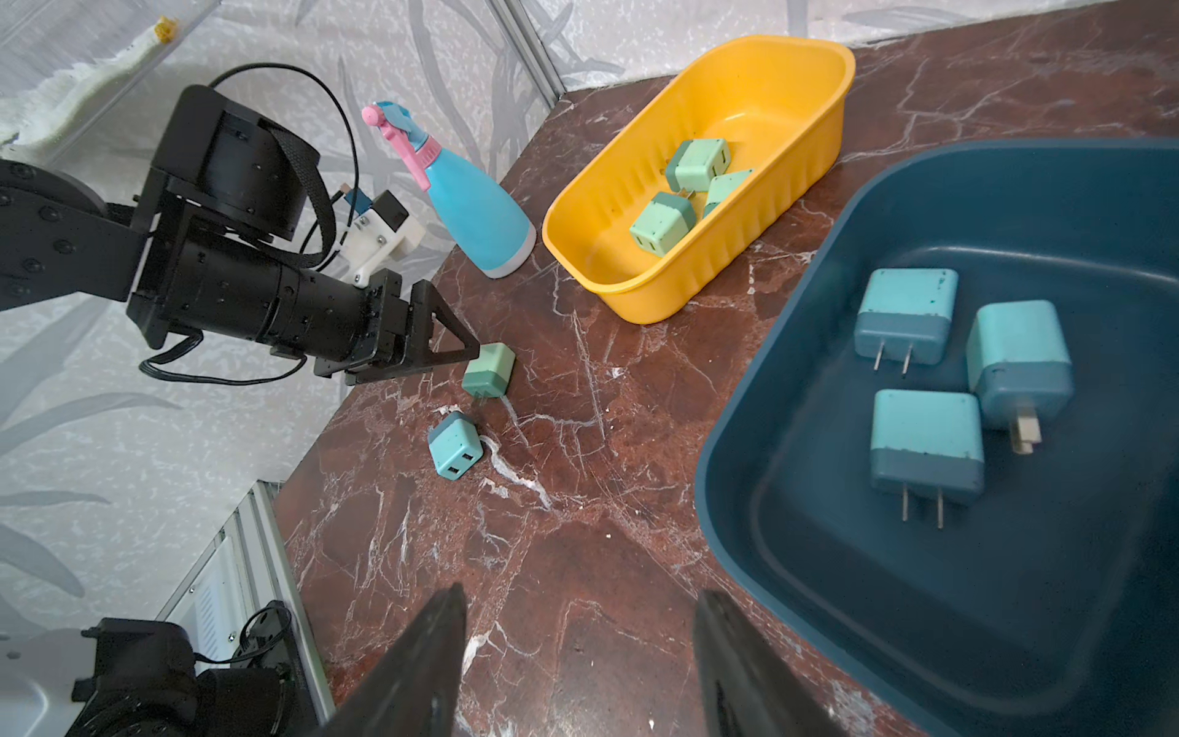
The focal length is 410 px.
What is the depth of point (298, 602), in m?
0.428
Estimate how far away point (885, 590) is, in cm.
20.2
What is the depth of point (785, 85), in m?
0.353
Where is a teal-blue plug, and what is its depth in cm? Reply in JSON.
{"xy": [456, 449], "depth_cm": 37.1}
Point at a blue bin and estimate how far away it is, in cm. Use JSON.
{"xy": [1004, 623], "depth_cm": 17.7}
